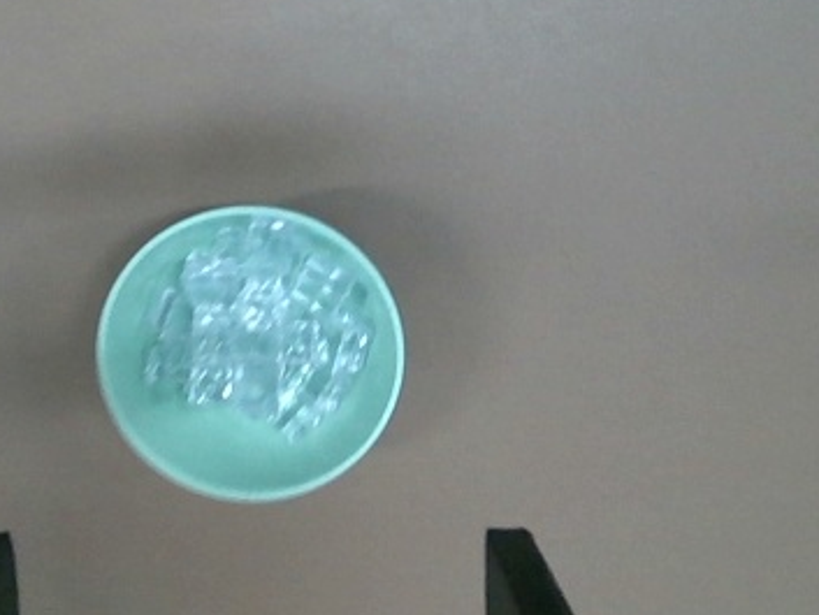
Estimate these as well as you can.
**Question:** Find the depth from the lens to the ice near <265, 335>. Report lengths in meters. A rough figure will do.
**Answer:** roughly 0.42 m

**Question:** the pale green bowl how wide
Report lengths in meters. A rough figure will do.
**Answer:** roughly 0.14 m

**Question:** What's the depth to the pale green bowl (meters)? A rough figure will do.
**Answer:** roughly 0.43 m

